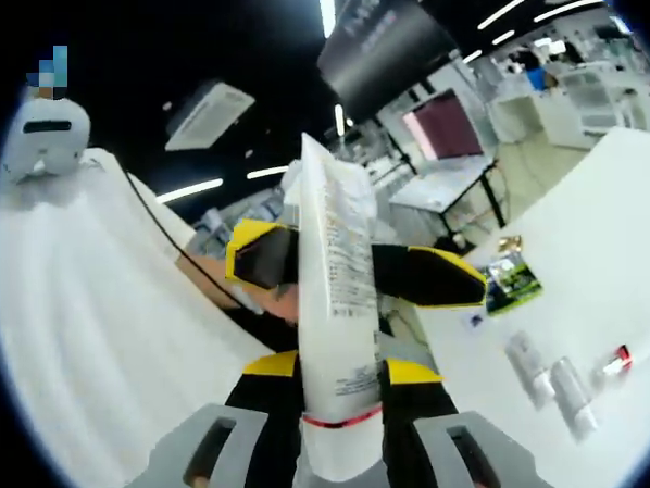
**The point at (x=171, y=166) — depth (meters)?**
Looks like 2.741m.

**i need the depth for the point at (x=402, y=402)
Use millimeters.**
The depth is 64mm.

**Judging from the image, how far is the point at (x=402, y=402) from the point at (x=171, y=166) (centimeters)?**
Around 375.2cm.

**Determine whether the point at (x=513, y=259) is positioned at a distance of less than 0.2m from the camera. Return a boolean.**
false

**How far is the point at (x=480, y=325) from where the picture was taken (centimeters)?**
Its depth is about 31.9cm.

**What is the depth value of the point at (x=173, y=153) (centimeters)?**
Somewhere near 254.2cm.

